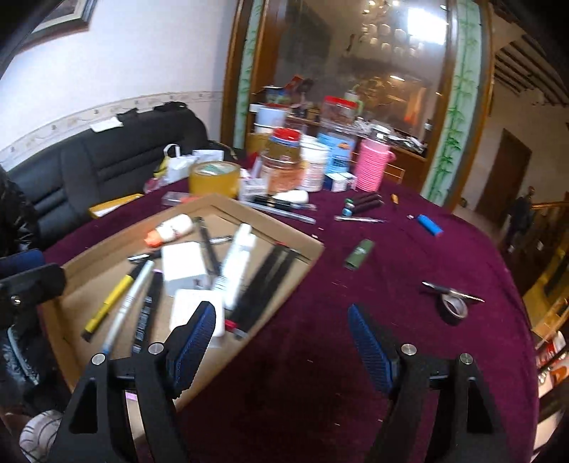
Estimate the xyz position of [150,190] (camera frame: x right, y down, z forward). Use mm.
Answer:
(-670, -283, 949)

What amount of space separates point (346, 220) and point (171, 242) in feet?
1.011

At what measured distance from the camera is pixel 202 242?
291 millimetres

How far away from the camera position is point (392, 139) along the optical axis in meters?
1.025

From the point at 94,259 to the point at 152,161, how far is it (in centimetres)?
110.0

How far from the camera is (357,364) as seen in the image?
185mm

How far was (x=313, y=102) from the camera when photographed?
1.274 meters

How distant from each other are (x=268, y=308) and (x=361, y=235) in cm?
23.4

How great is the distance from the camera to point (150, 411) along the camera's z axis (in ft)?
0.130

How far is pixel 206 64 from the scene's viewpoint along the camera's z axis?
4.027ft

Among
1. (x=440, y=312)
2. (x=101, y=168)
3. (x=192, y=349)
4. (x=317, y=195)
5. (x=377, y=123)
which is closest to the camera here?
(x=192, y=349)

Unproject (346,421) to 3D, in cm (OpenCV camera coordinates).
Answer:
(5.7, 15.3, 13.7)

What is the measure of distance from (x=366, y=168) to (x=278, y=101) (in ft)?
3.248

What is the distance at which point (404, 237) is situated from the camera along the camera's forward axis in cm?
39.7

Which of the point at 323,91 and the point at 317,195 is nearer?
the point at 317,195

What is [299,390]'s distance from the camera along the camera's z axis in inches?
6.31

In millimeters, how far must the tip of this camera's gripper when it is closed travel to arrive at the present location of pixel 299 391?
97

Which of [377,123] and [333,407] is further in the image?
[377,123]

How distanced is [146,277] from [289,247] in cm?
18.9

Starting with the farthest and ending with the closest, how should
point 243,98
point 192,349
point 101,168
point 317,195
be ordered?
point 243,98
point 101,168
point 317,195
point 192,349

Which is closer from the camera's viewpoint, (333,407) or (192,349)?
(192,349)

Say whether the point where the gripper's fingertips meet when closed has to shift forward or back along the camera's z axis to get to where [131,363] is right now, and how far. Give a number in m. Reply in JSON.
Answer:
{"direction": "back", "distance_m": 0.070}

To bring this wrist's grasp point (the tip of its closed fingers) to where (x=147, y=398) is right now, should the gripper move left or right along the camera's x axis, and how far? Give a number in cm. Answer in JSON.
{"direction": "left", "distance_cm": 4.2}

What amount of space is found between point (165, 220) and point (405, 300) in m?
0.357

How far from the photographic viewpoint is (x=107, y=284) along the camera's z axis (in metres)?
0.198

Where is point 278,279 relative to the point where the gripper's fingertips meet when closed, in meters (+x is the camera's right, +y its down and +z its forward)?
(-0.004, 0.002, 0.116)

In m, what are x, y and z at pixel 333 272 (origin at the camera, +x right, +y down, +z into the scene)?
(0.071, 0.037, 0.287)
